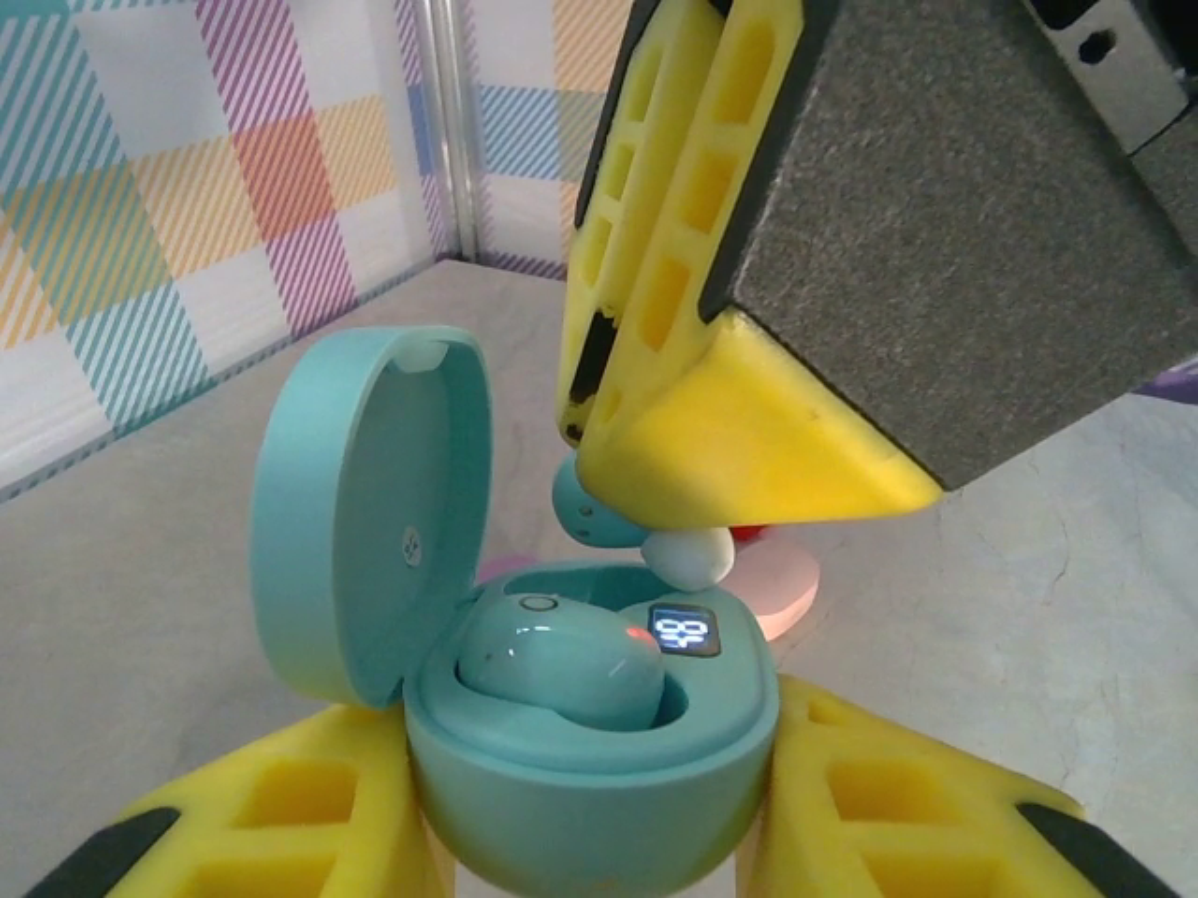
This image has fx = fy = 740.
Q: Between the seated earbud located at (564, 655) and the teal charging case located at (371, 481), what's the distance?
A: 2.8cm
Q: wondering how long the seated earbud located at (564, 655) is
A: 2.1cm
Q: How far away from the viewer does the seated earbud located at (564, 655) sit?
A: 6.9cm
